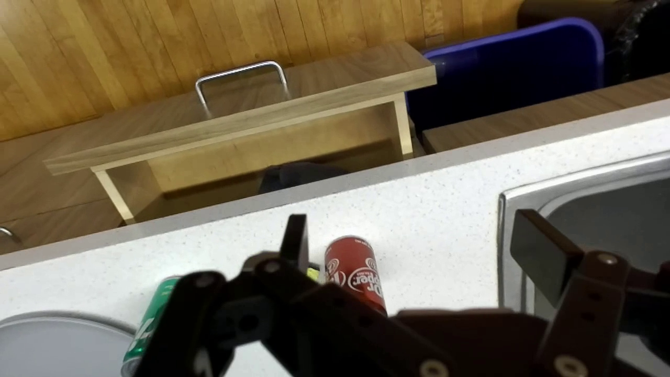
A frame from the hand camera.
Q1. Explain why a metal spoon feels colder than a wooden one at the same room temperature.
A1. Metal conducts heat away from your hand faster than wood does.

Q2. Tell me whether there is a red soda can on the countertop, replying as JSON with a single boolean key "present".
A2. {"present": true}

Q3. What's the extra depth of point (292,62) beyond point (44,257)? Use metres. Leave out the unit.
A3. 0.728

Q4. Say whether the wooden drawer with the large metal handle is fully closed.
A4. No, it's open.

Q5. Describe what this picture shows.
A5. A robot gripper hovers over a speckled white countertop with a red Dr Pepper can, a green can and a sink, next to an open wooden drawer and a blue bin.

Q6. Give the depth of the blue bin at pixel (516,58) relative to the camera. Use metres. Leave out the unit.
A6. 0.707

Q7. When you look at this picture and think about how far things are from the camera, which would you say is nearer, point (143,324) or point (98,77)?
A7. point (143,324)

